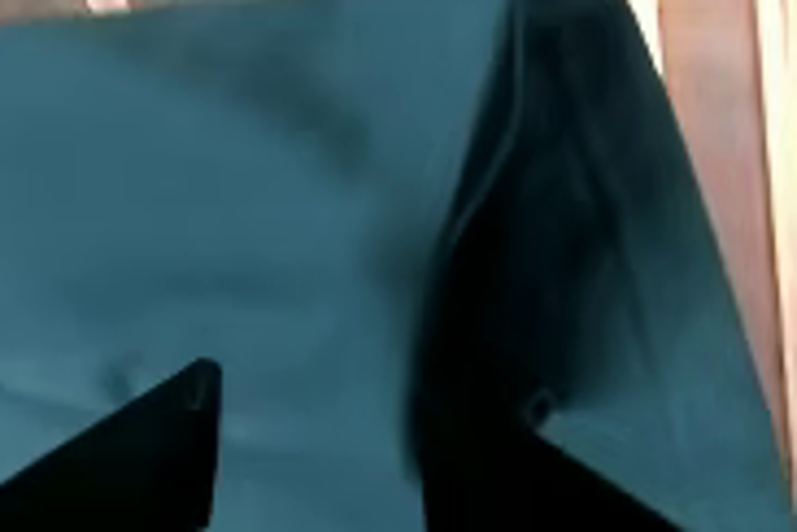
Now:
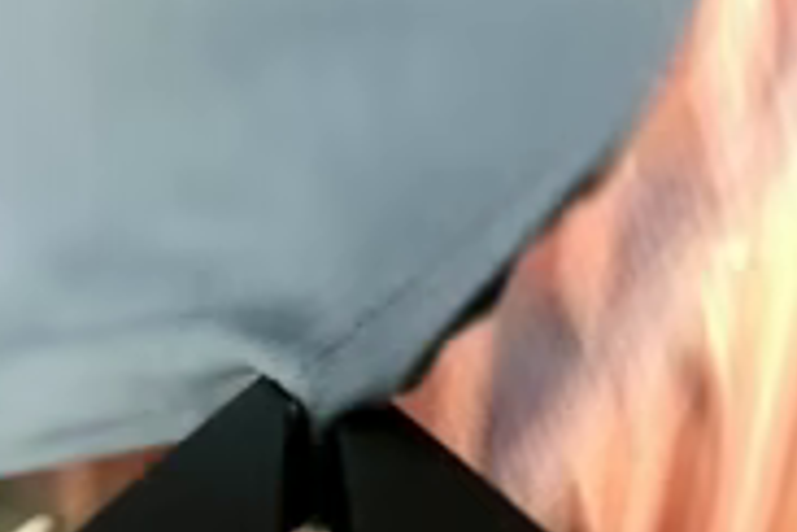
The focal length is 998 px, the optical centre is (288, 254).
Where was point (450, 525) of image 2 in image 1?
on the gripper
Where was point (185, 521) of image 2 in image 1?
on the gripper
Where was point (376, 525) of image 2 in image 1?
on the gripper
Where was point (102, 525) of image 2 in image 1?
on the gripper
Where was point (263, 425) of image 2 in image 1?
on the gripper
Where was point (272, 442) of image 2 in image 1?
on the gripper
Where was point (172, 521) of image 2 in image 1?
on the gripper
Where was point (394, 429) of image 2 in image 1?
on the gripper
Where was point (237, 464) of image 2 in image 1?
on the gripper
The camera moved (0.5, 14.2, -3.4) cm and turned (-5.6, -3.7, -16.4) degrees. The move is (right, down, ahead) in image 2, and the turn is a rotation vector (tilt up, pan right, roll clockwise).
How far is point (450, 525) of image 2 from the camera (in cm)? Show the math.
Same point in image 1: it moves with the camera, so can't triangulate
Depth ≈ 10.7 cm
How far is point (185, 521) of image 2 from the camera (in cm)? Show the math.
Same point in image 1: it moves with the camera, so can't triangulate
Depth ≈ 10.7 cm
